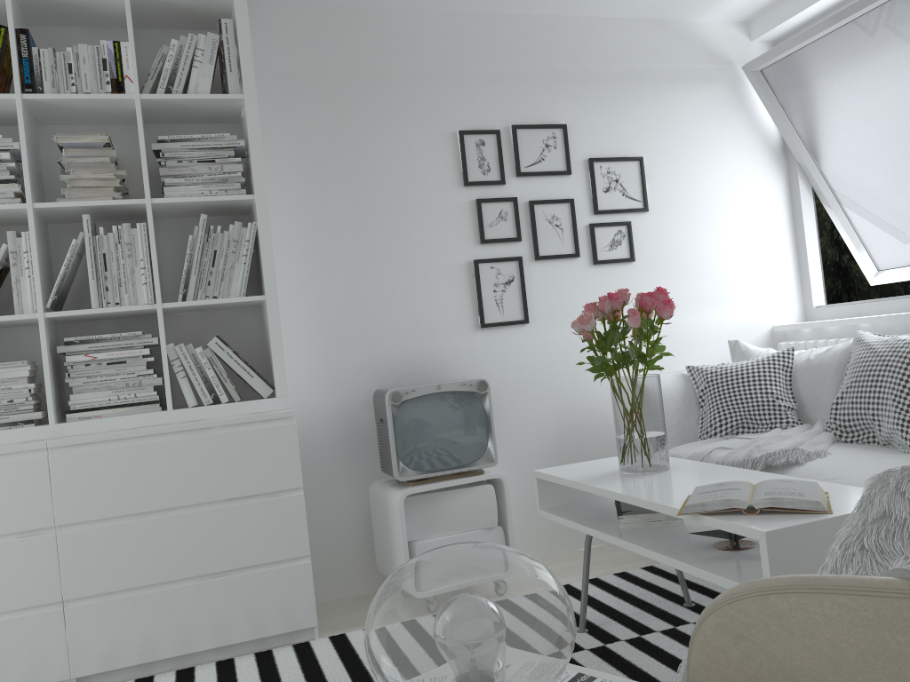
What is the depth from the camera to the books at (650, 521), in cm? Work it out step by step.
Edge pixels: (618, 521), (680, 518)
Actual span across the line of sight ≈ 19.8 cm
Span in pixels = √((680 − 618)² + (521 − 518)²) = 62 px
Focal length ≈ 790 px
Distance = focal length × actual span ÷ span in pixels = 790 × 19.8 ÷ 62 = 252.3 cm
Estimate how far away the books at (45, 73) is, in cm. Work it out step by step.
Edge pixels: (43, 48), (48, 93)
Actual span across the line of sight ≈ 16.2 cm
Span in pixels = √((48 − 43)² + (93 − 48)²) = 45 px
Distance = focal length × actual span ÷ span in pixels = 790 × 16.2 ÷ 45 = 284.4 cm
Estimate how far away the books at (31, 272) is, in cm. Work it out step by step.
Edge pixels: (25, 231), (36, 312)
Actual span across the line of sight ≈ 29.1 cm
Span in pixels = √((36 − 25)² + (312 − 231)²) = 82 px
Distance = focal length × actual span ÷ span in pixels = 790 × 29.1 ÷ 82 = 280.4 cm
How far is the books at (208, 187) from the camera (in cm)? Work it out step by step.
Edge pixels: (162, 189), (242, 185)
Actual span across the line of sight ≈ 30.2 cm
Span in pixels = √((242 − 162)² + (189 − 185)²) = 80 px
Distance = focal length × actual span ÷ span in pixels = 790 × 30.2 ÷ 80 = 298.2 cm
